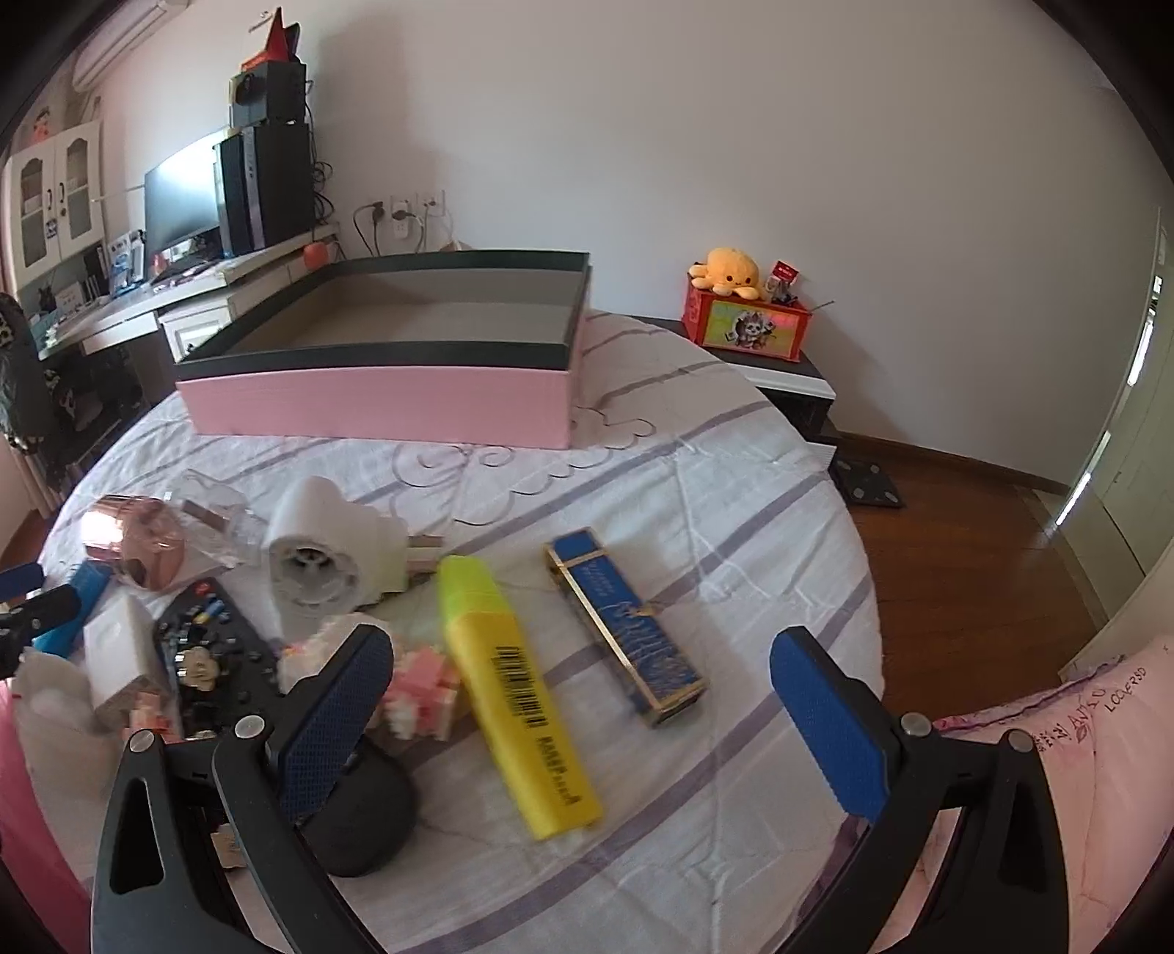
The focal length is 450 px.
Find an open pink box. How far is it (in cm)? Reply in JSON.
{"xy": [381, 396], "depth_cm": 22.6}
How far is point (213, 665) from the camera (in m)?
0.11
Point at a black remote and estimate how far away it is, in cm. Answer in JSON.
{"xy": [213, 645], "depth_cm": 12.7}
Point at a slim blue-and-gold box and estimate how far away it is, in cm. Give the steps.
Pixel: (630, 630)
Edge pixels: (598, 641), (645, 605)
Apparent span = sqrt((645 - 598)^2 + (641 - 605)^2) = 59 px
Real span ≈ 2.1 cm
Distance from the camera = focal length * real span / apparent span = 450 * 2.1 / 59 = 16.0 cm
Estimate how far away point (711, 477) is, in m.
0.23
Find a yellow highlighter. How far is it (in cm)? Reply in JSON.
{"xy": [514, 682], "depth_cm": 12.8}
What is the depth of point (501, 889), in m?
0.09
